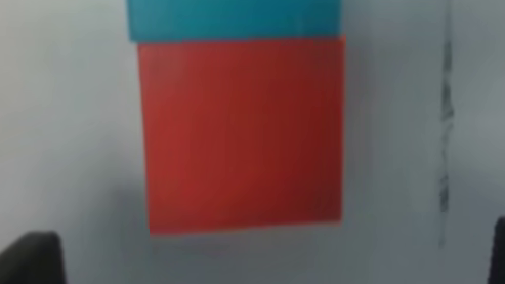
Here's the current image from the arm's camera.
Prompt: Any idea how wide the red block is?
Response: 4.0cm

